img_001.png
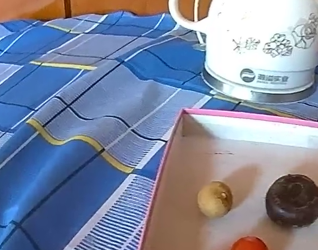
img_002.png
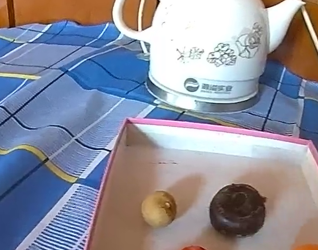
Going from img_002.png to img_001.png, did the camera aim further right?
no
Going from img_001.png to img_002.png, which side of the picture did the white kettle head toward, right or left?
left
